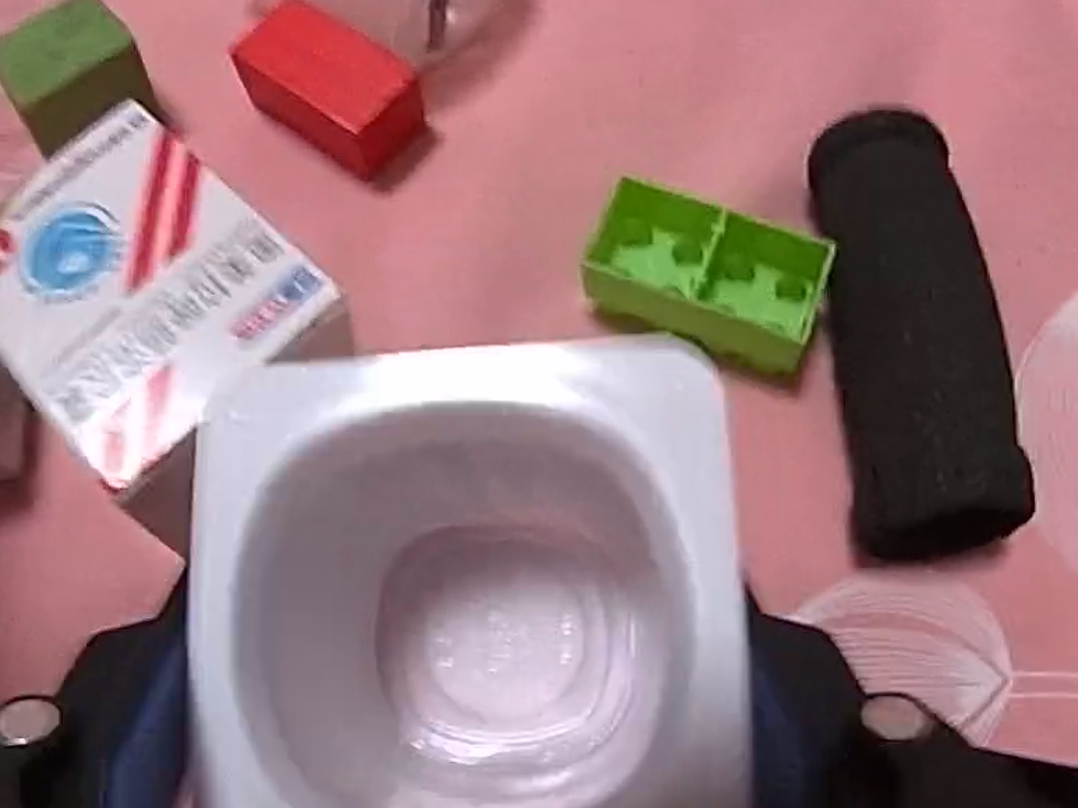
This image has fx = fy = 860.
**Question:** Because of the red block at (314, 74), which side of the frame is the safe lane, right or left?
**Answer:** Right.

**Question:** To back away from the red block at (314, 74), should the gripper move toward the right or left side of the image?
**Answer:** Right.

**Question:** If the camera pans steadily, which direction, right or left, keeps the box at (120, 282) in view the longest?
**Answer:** Left.

